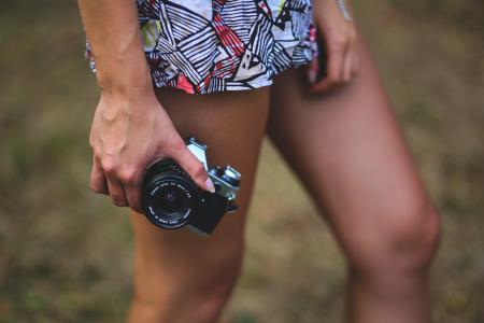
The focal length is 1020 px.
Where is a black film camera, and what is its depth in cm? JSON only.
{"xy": [185, 194], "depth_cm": 96.8}
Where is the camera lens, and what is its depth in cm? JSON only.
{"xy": [169, 195], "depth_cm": 96.8}
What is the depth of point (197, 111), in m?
0.988
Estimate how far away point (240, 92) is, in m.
0.995
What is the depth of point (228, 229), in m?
1.075
